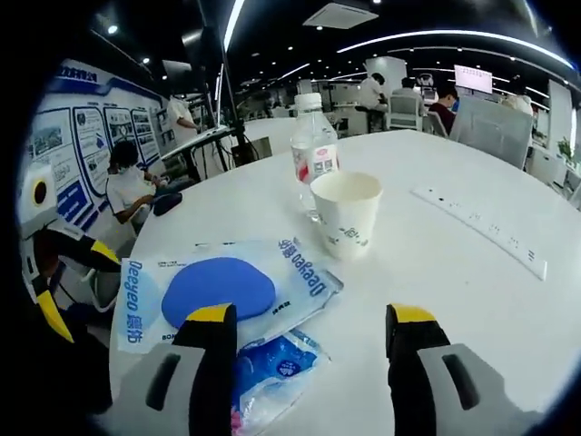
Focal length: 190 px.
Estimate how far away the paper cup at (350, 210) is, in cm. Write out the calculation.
Real span ≈ 10.2 cm
Endpoints: (342, 171), (361, 256)
Span in the image = √((361 − 342)² + (256 − 171)²) = 87 px
Depth = focal length × real span / span in the image = 190 × 10.2 / 87 = 22.3 cm
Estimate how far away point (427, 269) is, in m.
0.183
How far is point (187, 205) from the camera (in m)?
0.422
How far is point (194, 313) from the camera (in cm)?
8.5
